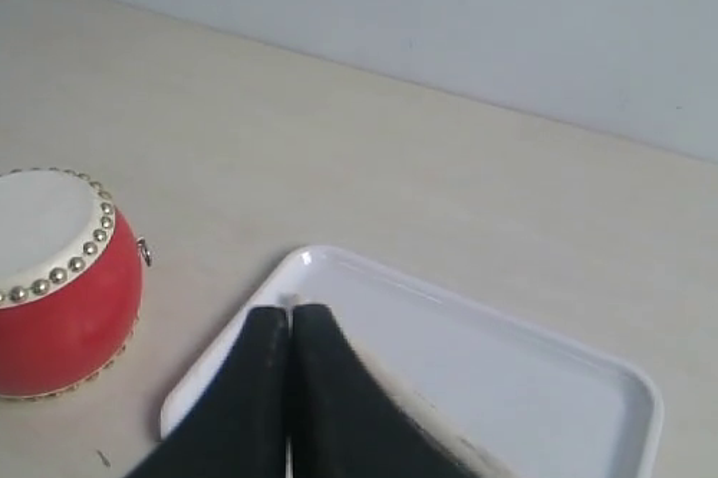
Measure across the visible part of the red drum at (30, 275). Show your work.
True size: about 14.4 cm
Opposite edges: (27, 171), (35, 396)
Size in the image = sqrt((35 - 27)^2 + (396 - 171)^2) = 225 px
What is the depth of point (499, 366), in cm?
45.7
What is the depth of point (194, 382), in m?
0.452
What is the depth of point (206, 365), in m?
0.461
